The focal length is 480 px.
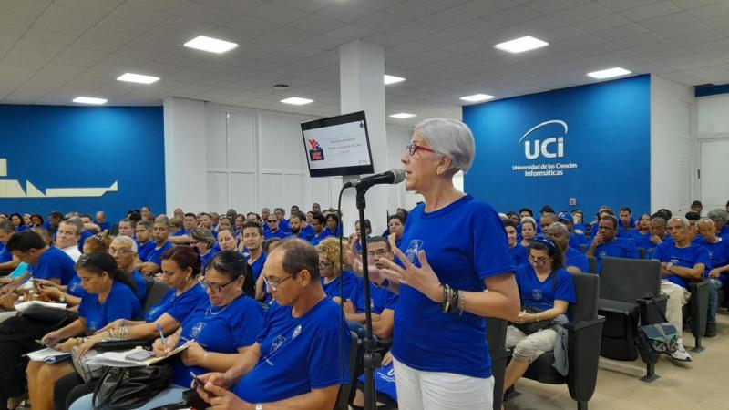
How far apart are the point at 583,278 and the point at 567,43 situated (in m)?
5.17

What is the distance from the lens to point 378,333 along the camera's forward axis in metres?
2.79

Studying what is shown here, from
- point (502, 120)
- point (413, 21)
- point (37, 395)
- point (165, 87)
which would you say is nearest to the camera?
point (37, 395)

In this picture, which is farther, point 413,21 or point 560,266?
point 413,21

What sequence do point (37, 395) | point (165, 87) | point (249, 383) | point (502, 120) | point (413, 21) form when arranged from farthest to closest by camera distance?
point (502, 120) > point (165, 87) > point (413, 21) > point (37, 395) > point (249, 383)

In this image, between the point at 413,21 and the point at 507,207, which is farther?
the point at 507,207

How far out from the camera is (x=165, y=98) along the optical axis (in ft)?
35.8

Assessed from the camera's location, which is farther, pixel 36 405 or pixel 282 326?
pixel 36 405

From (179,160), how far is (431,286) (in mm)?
10845

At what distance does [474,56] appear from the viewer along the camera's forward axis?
7859mm

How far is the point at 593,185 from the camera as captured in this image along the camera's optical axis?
32.6 ft

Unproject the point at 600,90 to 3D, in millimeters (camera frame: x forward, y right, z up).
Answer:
(9789, 4801, 2331)

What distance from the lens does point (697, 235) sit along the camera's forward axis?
19.1 ft

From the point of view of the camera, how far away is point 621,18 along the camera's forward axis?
621cm

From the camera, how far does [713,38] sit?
23.2 ft

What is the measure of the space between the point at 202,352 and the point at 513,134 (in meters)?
10.3

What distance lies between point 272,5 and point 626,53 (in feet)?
18.8

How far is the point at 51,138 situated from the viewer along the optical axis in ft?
36.4

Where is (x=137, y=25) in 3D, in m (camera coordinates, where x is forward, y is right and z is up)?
(6.12, -2.90, 2.29)

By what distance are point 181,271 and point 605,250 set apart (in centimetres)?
443

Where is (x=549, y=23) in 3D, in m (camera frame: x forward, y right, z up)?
(6.34, 2.45, 2.40)

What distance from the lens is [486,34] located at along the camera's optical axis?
6719mm

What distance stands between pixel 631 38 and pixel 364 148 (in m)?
4.22
